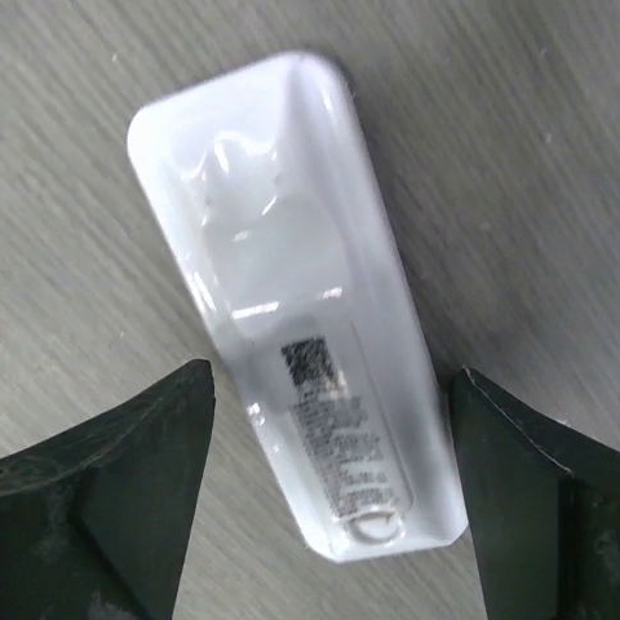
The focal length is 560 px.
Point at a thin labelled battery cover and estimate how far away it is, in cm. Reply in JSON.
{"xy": [248, 155], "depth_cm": 11.4}
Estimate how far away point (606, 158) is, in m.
0.125
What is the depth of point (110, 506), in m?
0.082
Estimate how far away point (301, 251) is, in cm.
12.0
